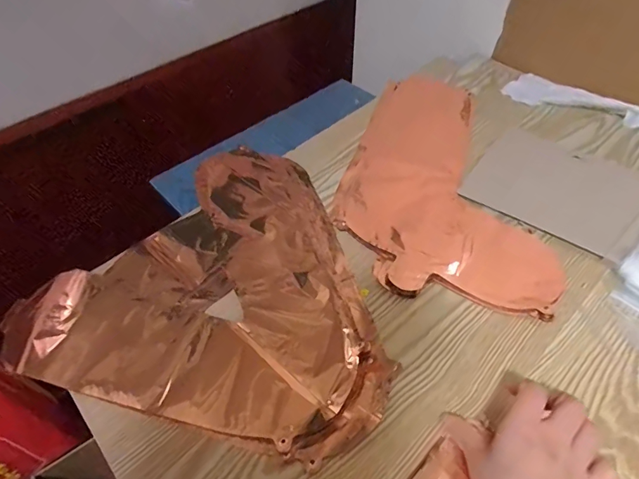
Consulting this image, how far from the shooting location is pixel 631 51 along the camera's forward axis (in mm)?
644

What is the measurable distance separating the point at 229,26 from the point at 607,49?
90.1cm

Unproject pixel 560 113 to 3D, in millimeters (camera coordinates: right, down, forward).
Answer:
(373, -196, 677)

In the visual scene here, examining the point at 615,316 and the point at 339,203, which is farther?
the point at 339,203

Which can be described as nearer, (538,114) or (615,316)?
(615,316)

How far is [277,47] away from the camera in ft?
3.162

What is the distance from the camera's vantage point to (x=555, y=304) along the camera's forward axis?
1.468 ft

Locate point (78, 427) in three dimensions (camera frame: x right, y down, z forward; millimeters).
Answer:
(-602, 470, 1009)

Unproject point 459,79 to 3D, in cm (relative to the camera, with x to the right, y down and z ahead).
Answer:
(23.9, -27.4, 73.6)

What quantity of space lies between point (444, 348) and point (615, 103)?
510 millimetres

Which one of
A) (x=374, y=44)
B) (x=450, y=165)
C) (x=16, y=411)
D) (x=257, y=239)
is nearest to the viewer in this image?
(x=257, y=239)

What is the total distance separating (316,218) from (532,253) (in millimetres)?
251

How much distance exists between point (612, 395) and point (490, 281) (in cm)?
14.1

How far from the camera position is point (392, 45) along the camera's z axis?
43.61 inches

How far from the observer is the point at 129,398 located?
37.5 cm

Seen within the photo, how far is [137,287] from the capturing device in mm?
456

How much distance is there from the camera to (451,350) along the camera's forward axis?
0.417 m

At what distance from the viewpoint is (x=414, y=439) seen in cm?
36.3

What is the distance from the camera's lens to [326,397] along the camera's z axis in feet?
1.234

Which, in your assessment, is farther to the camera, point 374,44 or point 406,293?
point 374,44

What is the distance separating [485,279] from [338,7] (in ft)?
2.636

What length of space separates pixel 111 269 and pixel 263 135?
0.332 m

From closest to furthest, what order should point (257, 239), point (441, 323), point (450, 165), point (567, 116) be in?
point (441, 323) < point (257, 239) < point (450, 165) < point (567, 116)
